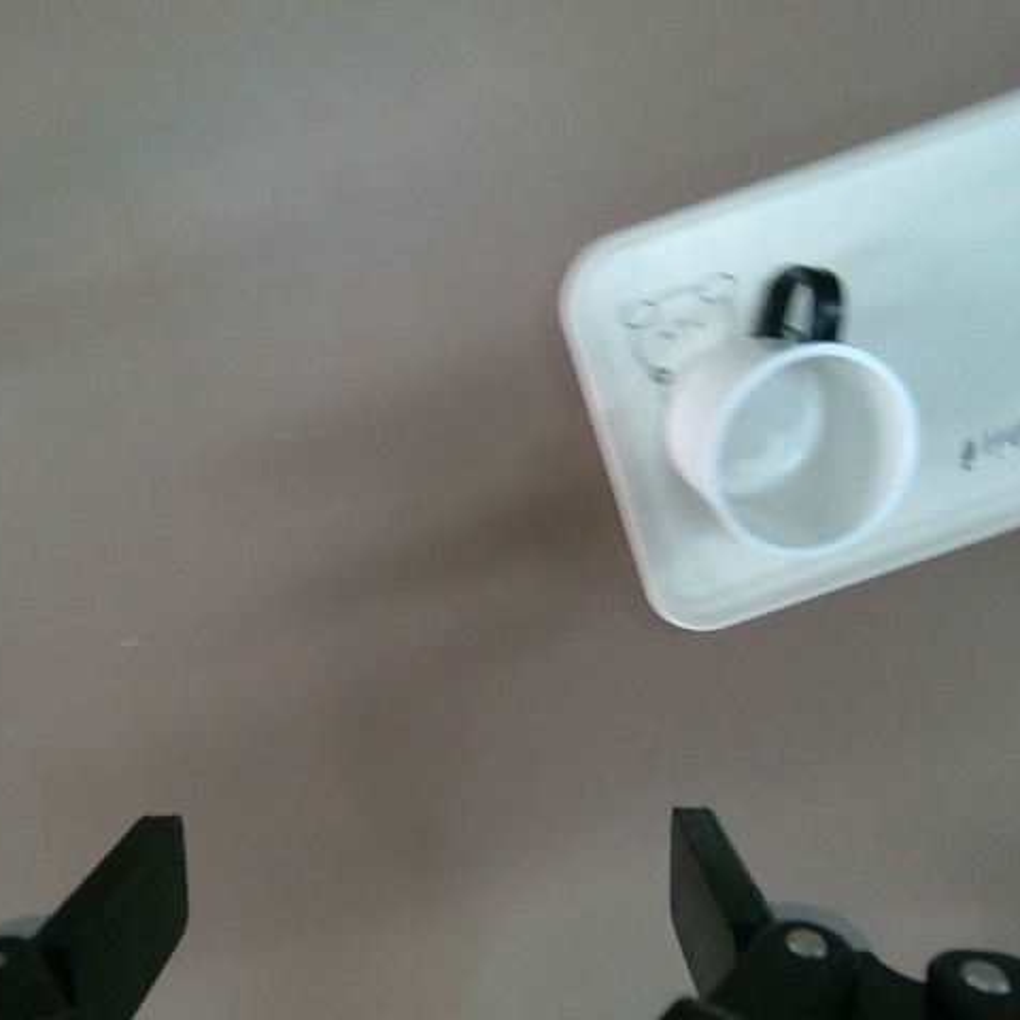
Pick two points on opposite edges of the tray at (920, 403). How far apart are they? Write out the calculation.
Actual size ≈ 22.6 cm
Opposite edges: (836, 158), (968, 542)
Size in the image = sqrt((968 - 836)^2 + (542 - 158)^2) = 406 px
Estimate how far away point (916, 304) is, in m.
0.426
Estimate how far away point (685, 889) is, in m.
0.140
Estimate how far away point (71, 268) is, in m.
0.393
